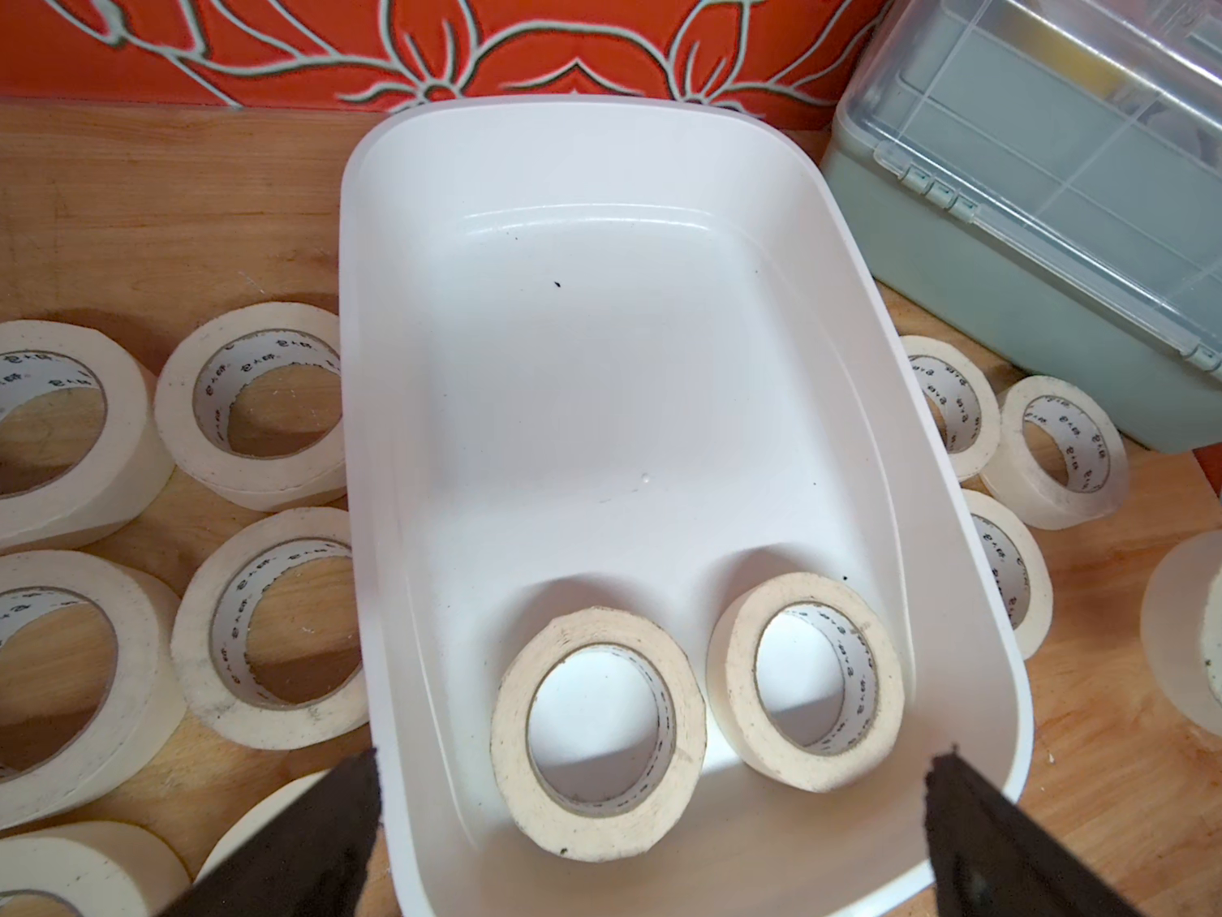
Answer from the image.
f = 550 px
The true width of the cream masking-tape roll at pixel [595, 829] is 113 mm.
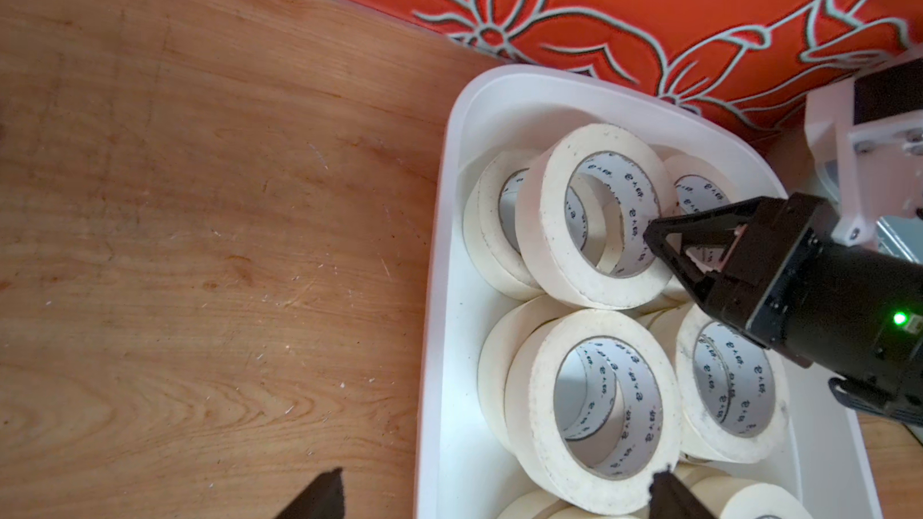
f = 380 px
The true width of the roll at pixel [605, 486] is 115 mm.
